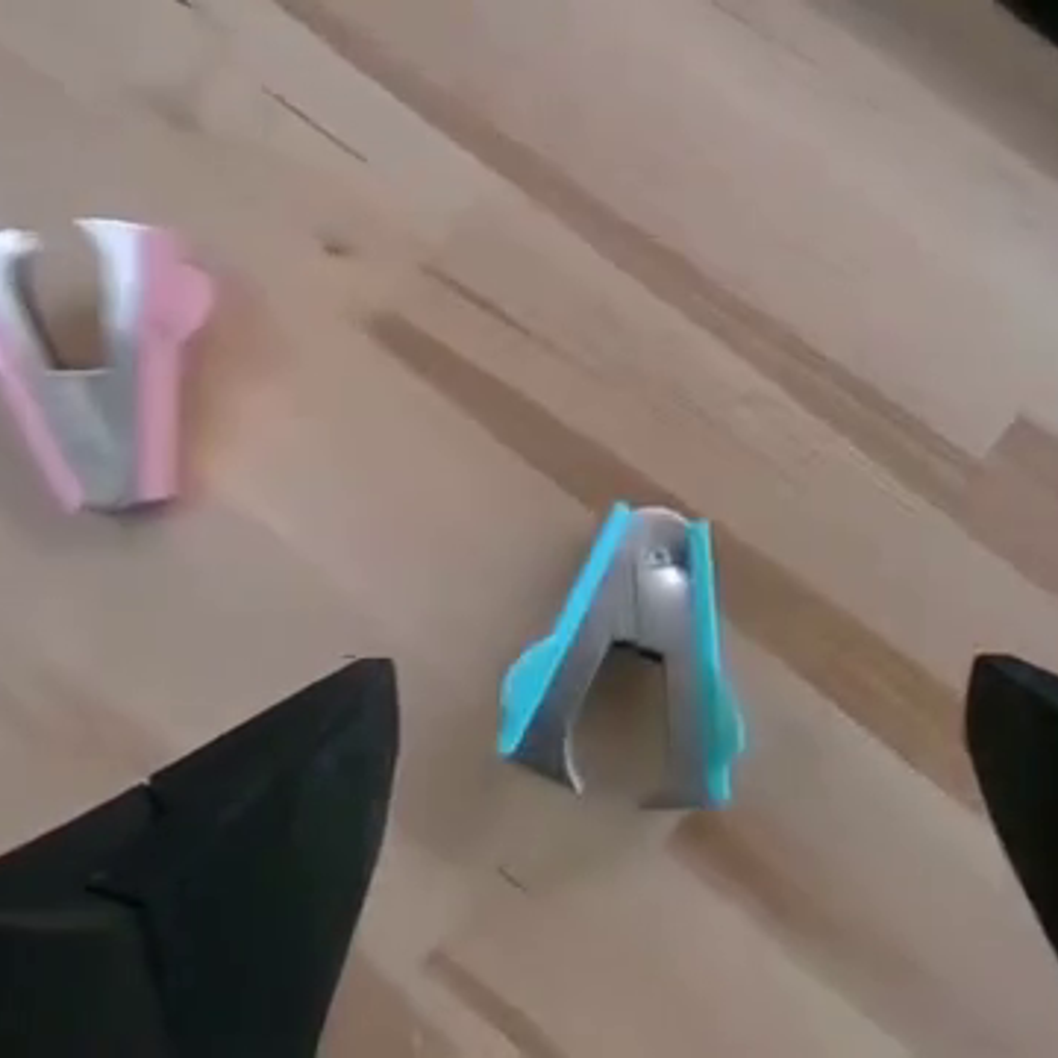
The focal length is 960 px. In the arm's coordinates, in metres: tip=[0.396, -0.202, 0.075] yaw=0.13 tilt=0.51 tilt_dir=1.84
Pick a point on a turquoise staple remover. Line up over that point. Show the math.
Turquoise staple remover: pixel (665, 603)
Spot straight below the gripper: (689, 682)
Offset right in the picture: about -0.005 m
Offset up in the picture: about 0.015 m
Picture right, in the arm's axes = (cos(yaw), sin(yaw)) = (cos(0.13), sin(0.13)) = (0.992, 0.130)
Picture up, in the arm's axes = (-sin(yaw), cos(yaw)) = (-0.130, 0.992)
Move = offset right * picture right + offset up * picture up = -0.005 * (0.992, 0.130) + 0.015 * (-0.130, 0.992) = (-0.007, 0.014) m
New position = tip + move = (0.396, -0.202) + (-0.007, 0.014) = (0.389, -0.188) m
Length of the move = sqrt((-0.007)^2 + 0.014^2) = 0.016 m
Lined up before the move (within 0.02 m)? 0.016 < 0.02, so yes
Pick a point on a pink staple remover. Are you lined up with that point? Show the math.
Pink staple remover: pixel (104, 427)
Spot straight below the gripper: (689, 682)
Offset right in the picture: about -0.118 m
Offset up in the picture: about 0.050 m
Picture right, in the arm's axes = (cos(yaw), sin(yaw)) = (cos(0.13), sin(0.13)) = (0.992, 0.130)
Picture up, in the arm's axes = (-sin(yaw), cos(yaw)) = (-0.130, 0.992)
Move = offset right * picture right + offset up * picture up = -0.118 * (0.992, 0.130) + 0.050 * (-0.130, 0.992) = (-0.124, 0.034) m
New position = tip + move = (0.396, -0.202) + (-0.124, 0.034) = (0.272, -0.168) m
Length of the move = sqrt((-0.124)^2 + 0.034^2) = 0.129 m
Lined up (within 0.02 m)? 0.129 >= 0.02, so no
